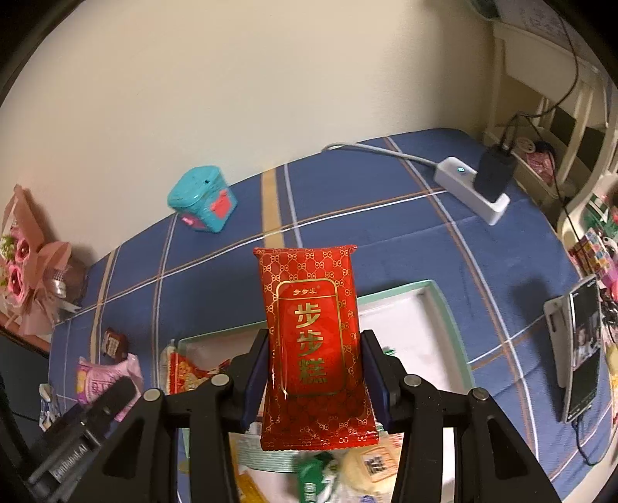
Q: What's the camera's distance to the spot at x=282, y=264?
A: 12.8cm
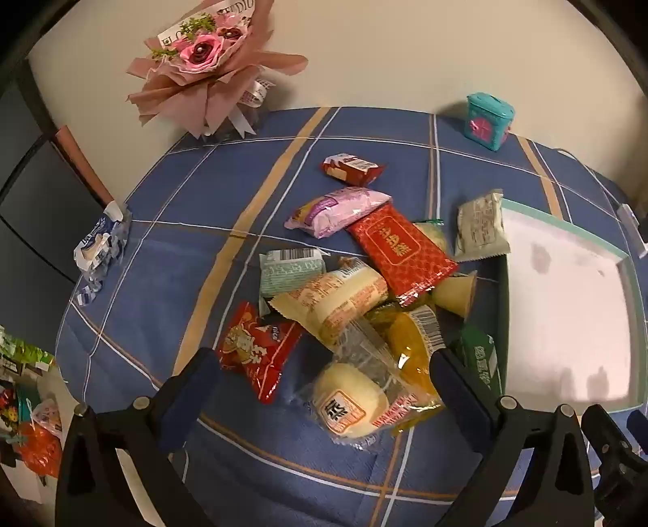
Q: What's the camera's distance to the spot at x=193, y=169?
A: 42.6cm
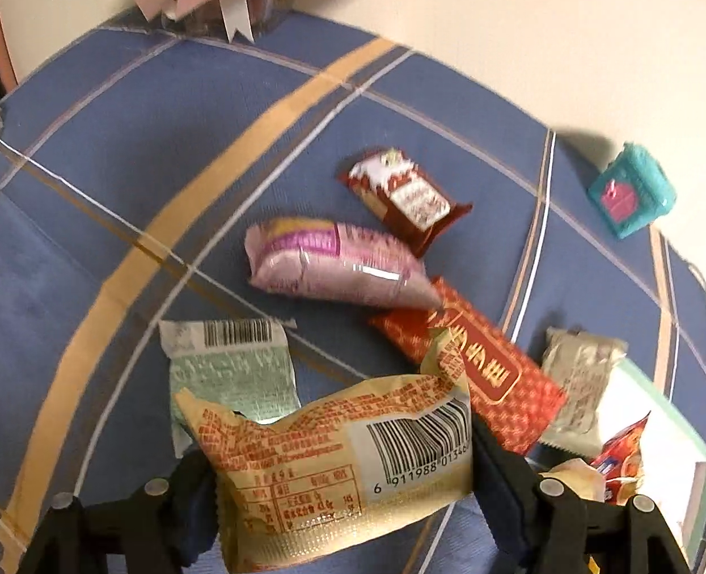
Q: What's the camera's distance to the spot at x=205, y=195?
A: 21.7cm
